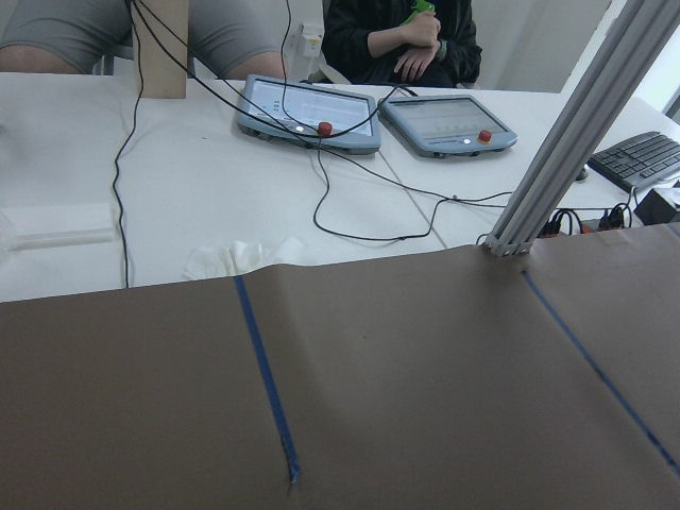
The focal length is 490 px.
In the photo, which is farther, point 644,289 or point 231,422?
point 644,289

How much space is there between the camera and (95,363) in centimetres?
45.7

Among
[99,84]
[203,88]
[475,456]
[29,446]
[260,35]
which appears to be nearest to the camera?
[29,446]

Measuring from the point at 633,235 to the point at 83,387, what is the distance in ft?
2.813

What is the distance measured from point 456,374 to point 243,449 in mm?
245

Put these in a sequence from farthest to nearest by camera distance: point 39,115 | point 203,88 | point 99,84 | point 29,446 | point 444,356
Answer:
point 203,88 → point 99,84 → point 39,115 → point 444,356 → point 29,446

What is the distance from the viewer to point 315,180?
93.2 cm

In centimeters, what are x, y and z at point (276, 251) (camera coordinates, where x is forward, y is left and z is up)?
(73.2, 9.4, 1.0)

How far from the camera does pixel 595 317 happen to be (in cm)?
67.4

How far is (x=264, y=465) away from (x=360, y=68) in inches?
54.57

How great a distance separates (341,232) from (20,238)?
470 millimetres

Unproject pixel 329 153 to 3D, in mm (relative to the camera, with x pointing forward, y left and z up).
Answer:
(1008, 22, 213)

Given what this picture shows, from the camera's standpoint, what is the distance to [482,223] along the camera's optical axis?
95.4 centimetres

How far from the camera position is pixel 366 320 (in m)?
0.572

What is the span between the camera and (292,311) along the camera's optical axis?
0.556 metres

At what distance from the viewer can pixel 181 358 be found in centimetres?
48.2

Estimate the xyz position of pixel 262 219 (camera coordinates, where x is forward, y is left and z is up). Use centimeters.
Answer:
(82.0, 12.9, 6.4)

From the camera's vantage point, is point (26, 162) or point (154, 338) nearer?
point (154, 338)

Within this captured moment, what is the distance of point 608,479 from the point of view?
0.497 metres

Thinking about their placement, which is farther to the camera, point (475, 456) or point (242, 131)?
point (242, 131)

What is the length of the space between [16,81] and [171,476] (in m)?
0.877

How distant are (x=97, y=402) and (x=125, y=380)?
29 mm

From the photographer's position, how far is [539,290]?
68.5 cm
